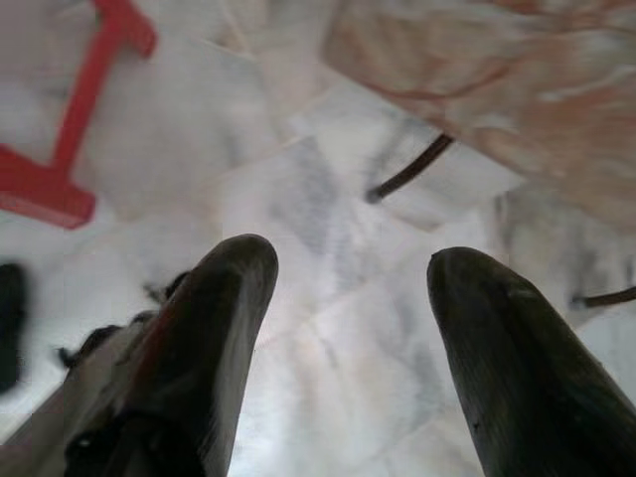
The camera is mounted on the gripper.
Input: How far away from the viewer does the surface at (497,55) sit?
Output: roughly 11.3 inches
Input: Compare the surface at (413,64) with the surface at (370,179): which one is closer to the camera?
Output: the surface at (413,64)
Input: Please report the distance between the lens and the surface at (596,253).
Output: roughly 32.2 inches
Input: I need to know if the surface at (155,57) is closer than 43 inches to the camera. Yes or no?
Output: yes
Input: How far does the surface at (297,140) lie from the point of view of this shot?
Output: roughly 25.5 inches
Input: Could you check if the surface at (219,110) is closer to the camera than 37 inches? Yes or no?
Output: yes
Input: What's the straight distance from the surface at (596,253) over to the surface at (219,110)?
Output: roughly 31.8 inches
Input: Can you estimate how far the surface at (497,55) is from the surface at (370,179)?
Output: roughly 15.5 inches
